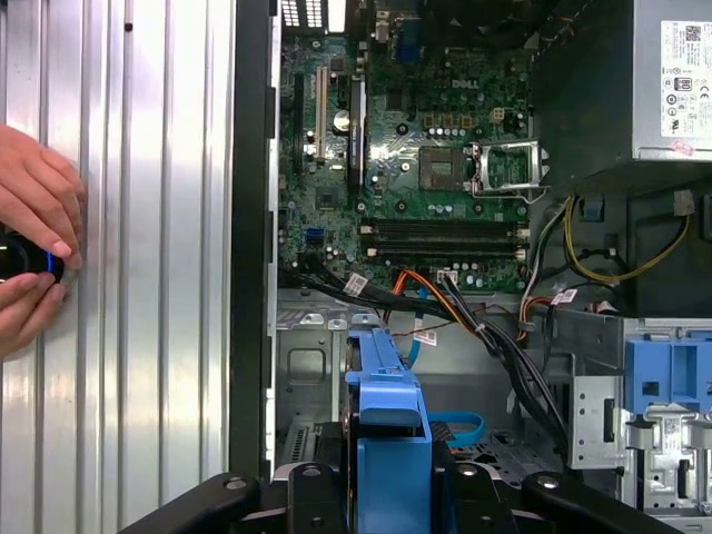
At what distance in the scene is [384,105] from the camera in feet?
1.399

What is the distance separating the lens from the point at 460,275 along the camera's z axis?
423 mm

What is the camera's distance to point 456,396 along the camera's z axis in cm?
44.6

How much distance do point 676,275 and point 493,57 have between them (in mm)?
261

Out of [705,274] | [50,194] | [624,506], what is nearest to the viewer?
[624,506]

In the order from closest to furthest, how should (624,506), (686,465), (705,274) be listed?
(624,506) < (686,465) < (705,274)

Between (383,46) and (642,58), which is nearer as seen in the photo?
(642,58)

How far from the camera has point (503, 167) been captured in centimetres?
43.0

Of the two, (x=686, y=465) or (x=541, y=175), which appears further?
(x=541, y=175)

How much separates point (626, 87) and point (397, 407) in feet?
0.966

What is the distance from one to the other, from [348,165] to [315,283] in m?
0.101

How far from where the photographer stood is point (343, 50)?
0.425m

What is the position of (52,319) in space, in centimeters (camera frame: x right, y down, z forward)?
(-29.5, 4.7, 43.0)

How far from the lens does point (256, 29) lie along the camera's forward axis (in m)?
0.264

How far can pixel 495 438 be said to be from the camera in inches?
17.10

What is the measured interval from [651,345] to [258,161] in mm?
271

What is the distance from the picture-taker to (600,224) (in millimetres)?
444

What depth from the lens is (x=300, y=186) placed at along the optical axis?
1.383 ft

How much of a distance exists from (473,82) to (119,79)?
350 mm

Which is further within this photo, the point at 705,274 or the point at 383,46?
the point at 383,46

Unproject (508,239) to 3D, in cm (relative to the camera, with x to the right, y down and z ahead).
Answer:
(14.9, -3.1, 42.3)

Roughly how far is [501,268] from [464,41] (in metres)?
0.206

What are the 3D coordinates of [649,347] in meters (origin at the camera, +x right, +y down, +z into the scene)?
(0.188, 0.048, 0.278)
